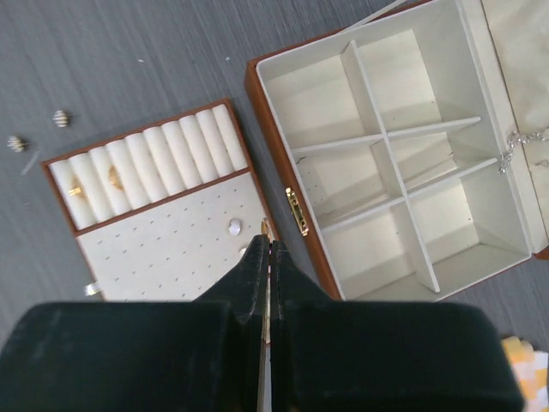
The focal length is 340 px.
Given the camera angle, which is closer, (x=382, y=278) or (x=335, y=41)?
(x=335, y=41)

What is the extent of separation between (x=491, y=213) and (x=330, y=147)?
16.4cm

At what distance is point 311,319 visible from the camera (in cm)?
3.3

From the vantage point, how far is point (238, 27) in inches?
11.44

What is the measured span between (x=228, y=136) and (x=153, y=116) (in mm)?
70

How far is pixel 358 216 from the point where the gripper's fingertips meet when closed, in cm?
14.0

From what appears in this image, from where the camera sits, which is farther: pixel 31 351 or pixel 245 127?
pixel 245 127

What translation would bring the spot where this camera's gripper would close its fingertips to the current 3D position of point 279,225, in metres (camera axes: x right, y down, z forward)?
(0.006, 0.000, 0.159)

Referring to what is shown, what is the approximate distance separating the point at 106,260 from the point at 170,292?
5.7cm

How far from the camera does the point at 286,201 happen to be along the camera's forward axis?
30.9 cm

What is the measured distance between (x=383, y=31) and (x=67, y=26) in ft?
0.85

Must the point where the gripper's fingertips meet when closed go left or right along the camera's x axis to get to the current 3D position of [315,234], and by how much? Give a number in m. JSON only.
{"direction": "right", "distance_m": 0.033}

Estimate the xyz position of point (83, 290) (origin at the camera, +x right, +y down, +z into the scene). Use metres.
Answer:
(-0.168, 0.074, 0.291)

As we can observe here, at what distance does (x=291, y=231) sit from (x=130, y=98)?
181 mm

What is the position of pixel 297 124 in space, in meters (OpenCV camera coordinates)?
(0.019, -0.073, 0.300)

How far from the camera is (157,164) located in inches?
10.70

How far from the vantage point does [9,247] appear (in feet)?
0.92

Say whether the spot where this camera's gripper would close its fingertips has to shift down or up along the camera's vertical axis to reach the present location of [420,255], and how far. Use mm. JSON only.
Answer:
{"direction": "down", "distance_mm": 24}

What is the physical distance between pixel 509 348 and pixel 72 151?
0.45 metres

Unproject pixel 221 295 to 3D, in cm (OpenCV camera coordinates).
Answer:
(-1.3, 2.2, 8.3)

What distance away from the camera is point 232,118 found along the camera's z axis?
0.903 ft

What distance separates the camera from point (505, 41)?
252 millimetres

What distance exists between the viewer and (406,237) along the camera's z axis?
0.30 meters

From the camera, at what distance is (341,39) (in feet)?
0.84

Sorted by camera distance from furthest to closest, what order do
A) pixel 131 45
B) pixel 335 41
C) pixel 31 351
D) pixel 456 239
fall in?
1. pixel 456 239
2. pixel 131 45
3. pixel 335 41
4. pixel 31 351

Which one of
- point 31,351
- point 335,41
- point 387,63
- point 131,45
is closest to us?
point 31,351

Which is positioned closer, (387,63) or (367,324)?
(367,324)
